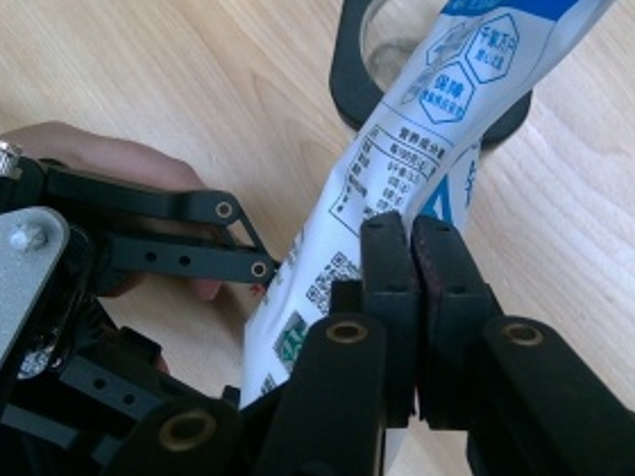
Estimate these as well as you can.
- closest to cam between the point at (230,32) and the point near (354,73)?
= point near (354,73)
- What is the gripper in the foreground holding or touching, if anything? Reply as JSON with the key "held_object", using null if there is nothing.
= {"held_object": "white and blue printed package"}
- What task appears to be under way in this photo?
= A printed package seems to be being gripped and handled, perhaps to pick it up or open it.
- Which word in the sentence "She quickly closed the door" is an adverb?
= Quickly
- depth of the pouch near (418,137)
Answer in cm. Digits only.
= 11.1
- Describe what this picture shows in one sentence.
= A black mechanical gripper is at a white and blue printed package above a light wood-grain surface, with another black mechanism and part of a hand on the left and a black frame with a round opening behind.
